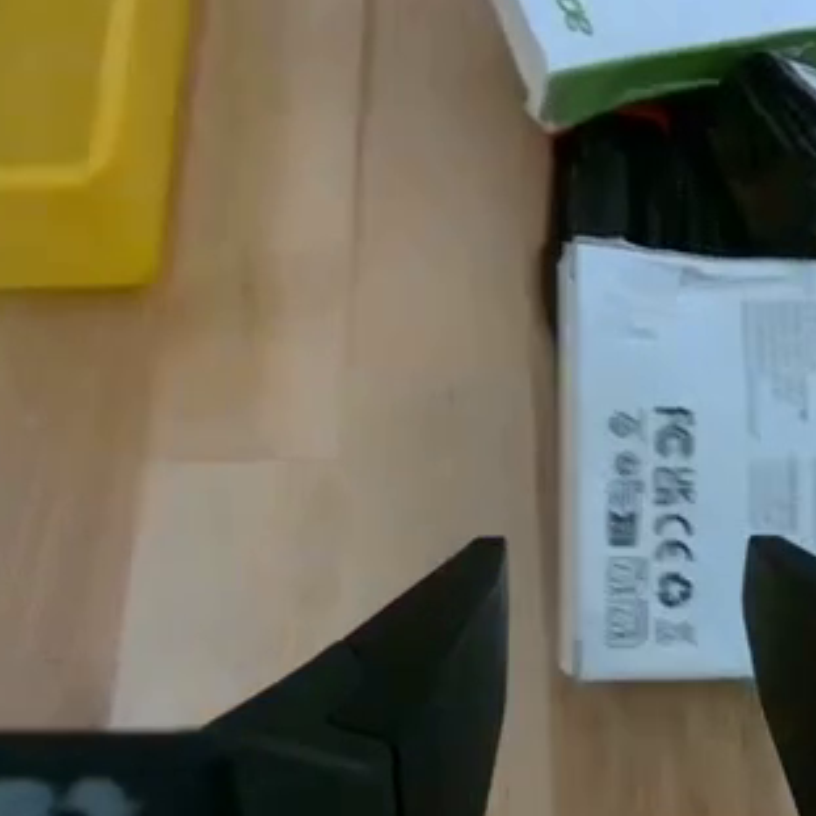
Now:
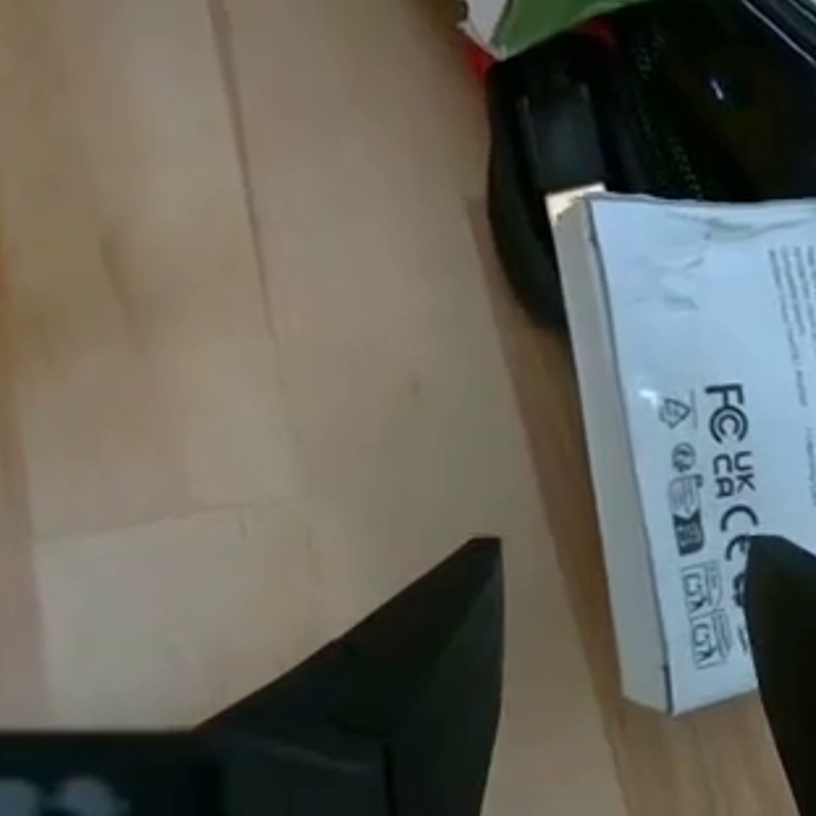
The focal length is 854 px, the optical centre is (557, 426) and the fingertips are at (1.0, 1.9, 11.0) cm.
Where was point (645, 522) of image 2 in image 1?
[578, 513]
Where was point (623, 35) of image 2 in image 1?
[676, 116]
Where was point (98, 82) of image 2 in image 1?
[266, 133]
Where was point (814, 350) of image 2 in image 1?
[772, 390]
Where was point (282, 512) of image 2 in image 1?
[322, 471]
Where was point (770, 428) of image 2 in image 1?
[716, 453]
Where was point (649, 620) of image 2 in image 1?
[573, 599]
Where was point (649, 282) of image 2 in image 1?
[618, 315]
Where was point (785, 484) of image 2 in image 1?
[725, 503]
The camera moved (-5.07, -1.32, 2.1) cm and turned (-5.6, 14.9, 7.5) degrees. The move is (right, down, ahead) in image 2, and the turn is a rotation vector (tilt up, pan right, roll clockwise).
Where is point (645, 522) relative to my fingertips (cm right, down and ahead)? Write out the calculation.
Match in image 1: (578, 513)
Lens distortion: small
Without the rotation = (578, 513) rotated by (5.6, -14.9, -7.5) degrees = (359, 441)
Shift in x = 359 − 645 = -286 px
Pixels from centre = 359 − 557 = -198 px
Depth = (focal length × move right − pixels from centre × move ahead) ÷ shift = (854 × (-5.07) − (-198) × 2.1) ÷ (-286) = (-4329.78 − (-415.8)) ÷ (-286) = -3913.98 ÷ (-286) = 13.7 cm
Right of the camera = (x − centre x) × depth ÷ focal length = (645 − 557) × 13.7 ÷ 854 = 1.4 cm
Down from the camera = (y − centre y) × depth ÷ focal length = (522 − 426) × 13.7 ÷ 854 = 1.5 cm
Offset = (right, down, depth) − fingertips = (1.4, 1.5, 13.7) − (1.0, 1.9, 11.0) = (0.4, -0.4, 2.7) cm
Between the fingers? no
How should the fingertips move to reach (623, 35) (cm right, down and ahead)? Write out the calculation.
Match in image 1: (676, 116)
Lens distortion: small
Without the rotation = (676, 116) rotated by (5.6, -14.9, -7.5) degrees = (404, 17)
Shift in x = 404 − 623 = -219 px
Pixels from centre = 404 − 557 = -153 px
Depth = (focal length × move right − pixels from centre × move ahead) ÷ shift = (854 × (-5.07) − (-153) × 2.1) ÷ (-219) = (-4329.78 − (-321.3)) ÷ (-219) = -4008.48 ÷ (-219) = 18.3 cm
Right of the camera = (x − centre x) × depth ÷ focal length = (623 − 557) × 18.3 ÷ 854 = 1.4 cm
Down from the camera = (y − centre y) × depth ÷ focal length = (35 − 426) × 18.3 ÷ 854 = -8.4 cm
Offset = (right, down, depth) − fingertips = (1.4, -8.4, 18.3) − (1.0, 1.9, 11.0) = (0.4, -10.3, 7.3) cm
Between the fingers? no
